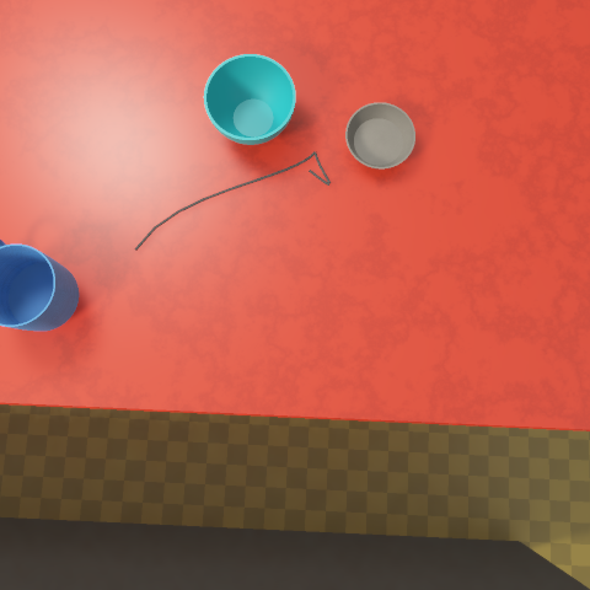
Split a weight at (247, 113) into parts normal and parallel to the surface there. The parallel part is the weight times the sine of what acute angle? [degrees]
0

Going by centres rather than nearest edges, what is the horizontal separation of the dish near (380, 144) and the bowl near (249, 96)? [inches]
6.3

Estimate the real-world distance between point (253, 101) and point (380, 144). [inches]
6.6

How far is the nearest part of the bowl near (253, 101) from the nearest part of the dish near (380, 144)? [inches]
2.7

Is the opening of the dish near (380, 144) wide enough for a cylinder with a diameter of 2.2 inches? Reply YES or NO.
YES

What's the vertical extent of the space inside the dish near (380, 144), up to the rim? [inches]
0.8

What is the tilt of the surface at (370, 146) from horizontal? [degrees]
0

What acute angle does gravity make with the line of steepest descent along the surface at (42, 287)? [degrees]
90

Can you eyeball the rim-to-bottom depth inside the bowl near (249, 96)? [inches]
2.2

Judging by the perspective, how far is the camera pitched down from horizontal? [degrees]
81

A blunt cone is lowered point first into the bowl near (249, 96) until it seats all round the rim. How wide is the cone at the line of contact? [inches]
4.0

